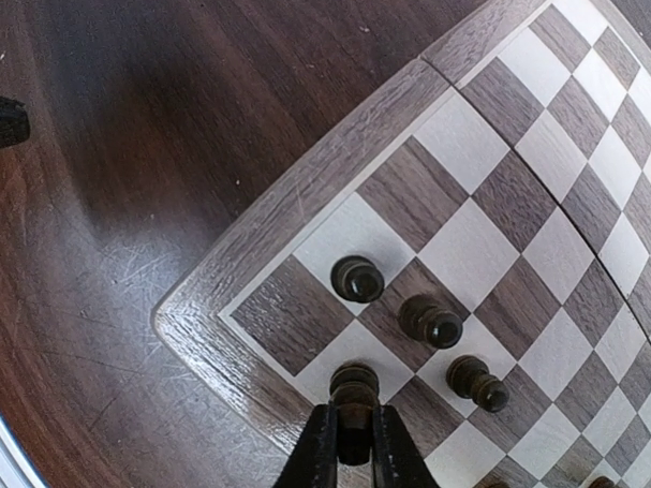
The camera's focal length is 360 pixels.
The dark pawn @ <468, 378>: how far in front of the fingers, along the direction the hand points, in cm? Use a full sentence.
The approach depth from the fingertips to the dark pawn @ <468, 378> is about 1.9 cm.
How far left or right of the fingertips is the dark pawn @ <468, 378>, in cm? Use a full sentence.
The left-right offset of the dark pawn @ <468, 378> with respect to the end effector is 3.9 cm to the right.
